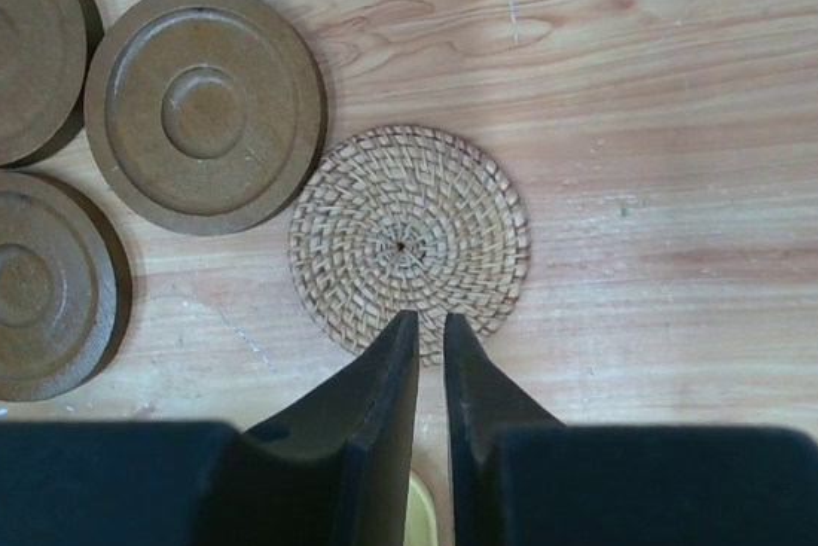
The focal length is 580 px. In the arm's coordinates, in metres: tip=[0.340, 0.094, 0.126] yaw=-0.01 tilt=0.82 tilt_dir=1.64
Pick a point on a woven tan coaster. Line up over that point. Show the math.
Woven tan coaster: pixel (411, 222)
Going straight down, the gripper lands at: (462, 284)
Gap right in the picture ≈ -0.023 m
Gap up in the picture ≈ 0.028 m
Picture right, in the arm's axes = (cos(yaw), sin(yaw)) = (cos(-0.01), sin(-0.01)) = (1.000, -0.010)
Picture up, in the arm's axes = (-sin(yaw), cos(yaw)) = (0.010, 1.000)
Move = gap right · picture right + gap up · picture up = -0.023 · (1.000, -0.010) + 0.028 · (0.010, 1.000) = (-0.023, 0.028) m
Goal = tip + move = (0.340, 0.094) + (-0.023, 0.028) = (0.317, 0.122) m
Distance to move = √((-0.023)² + 0.028²) = 0.036 m
Lined up before the move (within 0.02 m)? 0.036 ≥ 0.02, so no
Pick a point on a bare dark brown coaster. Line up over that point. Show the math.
Bare dark brown coaster: pixel (40, 18)
Going straight down, the gripper lands at: (462, 284)
Gap right in the picture ≈ -0.188 m
Gap up in the picture ≈ 0.119 m
Picture right, in the arm's axes = (cos(yaw), sin(yaw)) = (cos(-0.01), sin(-0.01)) = (1.000, -0.010)
Picture up, in the arm's axes = (-sin(yaw), cos(yaw)) = (0.010, 1.000)
Move = gap right · picture right + gap up · picture up = -0.188 · (1.000, -0.010) + 0.119 · (0.010, 1.000) = (-0.187, 0.121) m
Goal = tip + move = (0.340, 0.094) + (-0.187, 0.121) = (0.153, 0.215) m
Distance to move = √((-0.187)² + 0.121²) = 0.223 m
Lined up before the move (within 0.02 m)? 0.223 ≥ 0.02, so no
